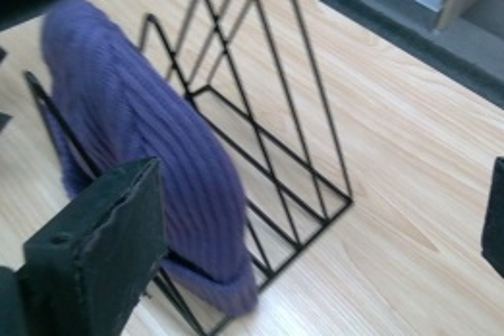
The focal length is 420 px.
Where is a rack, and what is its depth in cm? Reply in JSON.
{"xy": [267, 103], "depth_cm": 41.6}
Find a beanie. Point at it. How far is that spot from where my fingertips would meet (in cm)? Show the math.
Where the fingertips would meet: at (321, 184), depth ≈ 11.2 cm
Beanie: at (142, 144), depth ≈ 19.6 cm
Forward = object depth - fingertip depth = 19.6 - 11.2 = 8.4 cm
Right of the fingertips ≈ -7.8 cm
Down from the fingertips ≈ -1.3 cm
Distance = √(forward² + right² + down²) = √(8.4² + (-7.8)² + (-1.3)²) = 11.5 cm
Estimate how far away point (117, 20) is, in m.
0.482
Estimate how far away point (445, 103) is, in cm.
43.1
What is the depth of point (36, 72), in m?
0.425
